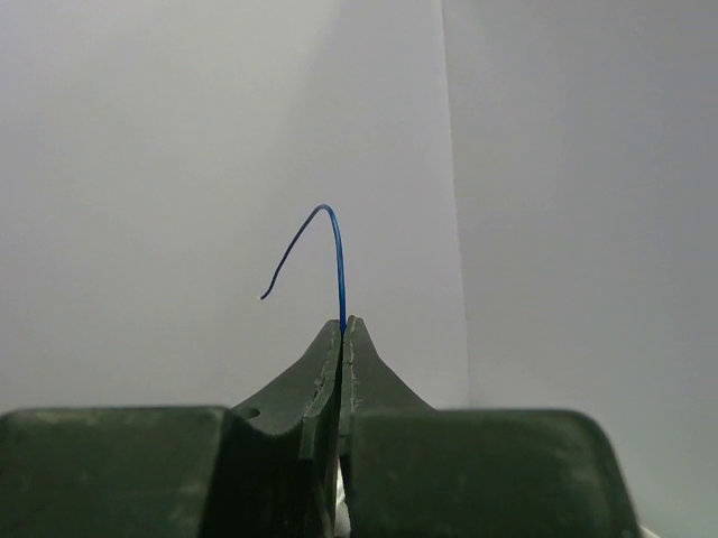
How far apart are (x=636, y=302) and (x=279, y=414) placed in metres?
0.699

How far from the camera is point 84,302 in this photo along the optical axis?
24.51 inches

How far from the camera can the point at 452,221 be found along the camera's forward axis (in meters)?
0.933

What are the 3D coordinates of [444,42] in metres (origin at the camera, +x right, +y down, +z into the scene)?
(0.157, -0.432, 0.825)

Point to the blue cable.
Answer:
[339, 247]

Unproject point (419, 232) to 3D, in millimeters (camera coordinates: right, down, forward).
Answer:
(116, -80, 894)

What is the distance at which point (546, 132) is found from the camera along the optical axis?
68.9 centimetres

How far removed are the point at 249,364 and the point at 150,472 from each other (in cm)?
77.2

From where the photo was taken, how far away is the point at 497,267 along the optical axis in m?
0.863

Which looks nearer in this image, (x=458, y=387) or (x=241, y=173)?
(x=241, y=173)

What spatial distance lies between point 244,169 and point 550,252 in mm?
522

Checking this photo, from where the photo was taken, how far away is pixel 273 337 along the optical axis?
2.560 feet

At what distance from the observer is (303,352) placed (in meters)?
0.816

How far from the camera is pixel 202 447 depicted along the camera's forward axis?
3.2 centimetres

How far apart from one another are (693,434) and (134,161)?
0.876 meters

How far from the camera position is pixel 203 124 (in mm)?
656

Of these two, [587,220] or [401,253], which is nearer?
[587,220]

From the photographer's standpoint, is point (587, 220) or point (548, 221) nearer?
point (587, 220)
